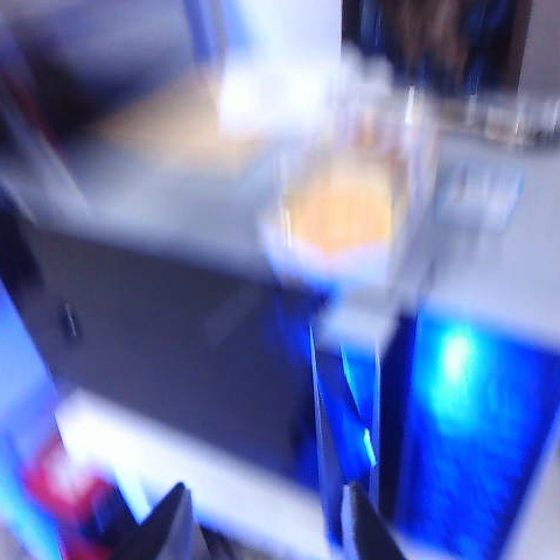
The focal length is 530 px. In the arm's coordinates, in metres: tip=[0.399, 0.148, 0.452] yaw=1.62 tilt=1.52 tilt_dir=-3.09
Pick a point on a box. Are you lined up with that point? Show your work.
Box: pixel (340, 215)
Where the gripper would land, going straight down: below the image
Offset right in the image ~ 0.015 m
Offset up in the image ~ 0.176 m
Image right, in the arm's axes = (cos(yaw), sin(yaw)) = (cos(1.62), sin(1.62)) = (-0.049, 0.999)
Image up, in the arm's axes = (-sin(yaw), cos(yaw)) = (-0.999, -0.049)
Move = offset right * image right + offset up * image up = 0.015 * (-0.049, 0.999) + 0.176 * (-0.999, -0.049) = (-0.177, 0.006) m
Goal = tip + move = (0.399, 0.148) + (-0.177, 0.006) = (0.222, 0.154) m
Distance to move = sqrt((-0.177)**2 + 0.006**2) = 0.177 m
Lined up (within 0.02 m)? 0.177 >= 0.02, so no
